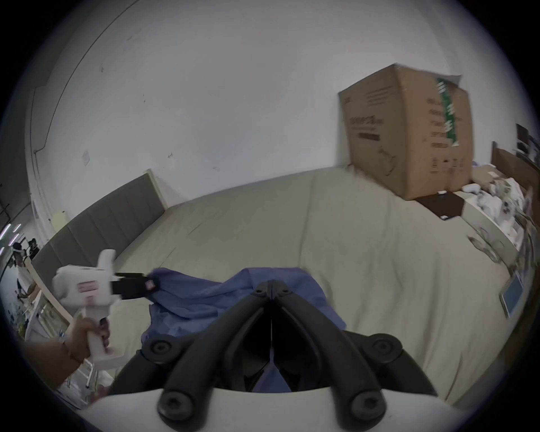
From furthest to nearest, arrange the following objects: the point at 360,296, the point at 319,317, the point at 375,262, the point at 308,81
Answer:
the point at 308,81
the point at 375,262
the point at 360,296
the point at 319,317

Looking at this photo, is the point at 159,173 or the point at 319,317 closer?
the point at 319,317

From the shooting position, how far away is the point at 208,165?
1.053 m

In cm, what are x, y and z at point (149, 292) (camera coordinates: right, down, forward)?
(-27.5, 17.5, 26.9)

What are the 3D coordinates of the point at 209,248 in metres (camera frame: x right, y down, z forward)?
(-0.203, 0.110, 0.509)

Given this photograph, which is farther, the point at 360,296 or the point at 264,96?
the point at 264,96

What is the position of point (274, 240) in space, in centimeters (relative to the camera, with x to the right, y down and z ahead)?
(1.2, 7.2, 46.3)

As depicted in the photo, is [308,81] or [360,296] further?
[308,81]

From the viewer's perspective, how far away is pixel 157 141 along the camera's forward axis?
0.954m

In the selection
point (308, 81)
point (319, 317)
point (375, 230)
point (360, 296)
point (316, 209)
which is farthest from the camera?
point (308, 81)

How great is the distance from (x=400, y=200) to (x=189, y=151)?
1.266 meters

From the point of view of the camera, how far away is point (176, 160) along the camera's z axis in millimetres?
1037

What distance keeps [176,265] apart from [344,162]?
3.695 ft

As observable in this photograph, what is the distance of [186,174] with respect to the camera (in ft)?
3.573

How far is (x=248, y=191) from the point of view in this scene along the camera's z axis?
93.3 centimetres

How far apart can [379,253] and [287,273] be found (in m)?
0.224

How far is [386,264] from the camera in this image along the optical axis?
28.0 cm

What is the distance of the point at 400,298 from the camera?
0.205m

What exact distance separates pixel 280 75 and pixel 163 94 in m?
0.854

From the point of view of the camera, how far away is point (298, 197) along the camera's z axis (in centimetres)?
67.5

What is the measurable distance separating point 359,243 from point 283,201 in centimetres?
38.3

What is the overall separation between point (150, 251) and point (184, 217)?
304 mm

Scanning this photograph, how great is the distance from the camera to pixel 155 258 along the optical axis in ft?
1.769
